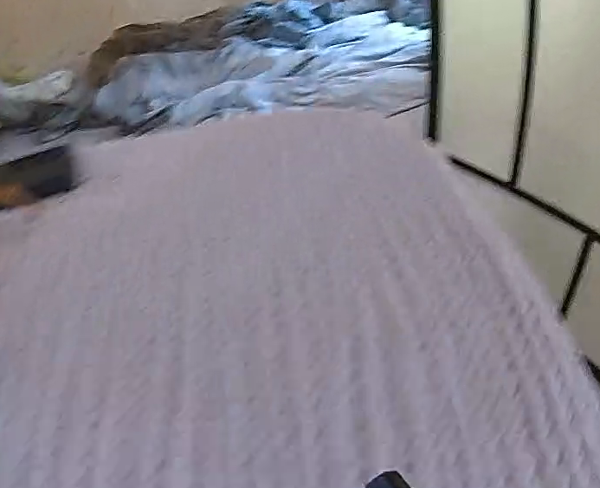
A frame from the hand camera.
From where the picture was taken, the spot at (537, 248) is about 137.2 cm away.
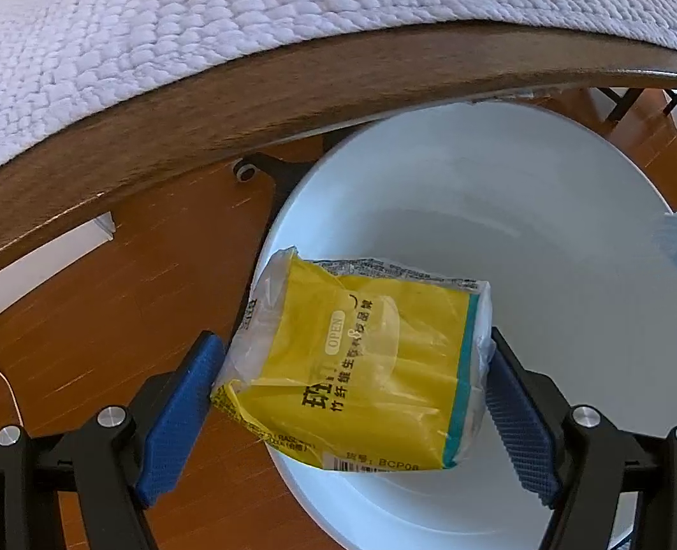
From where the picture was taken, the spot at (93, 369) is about 84.5 cm away.
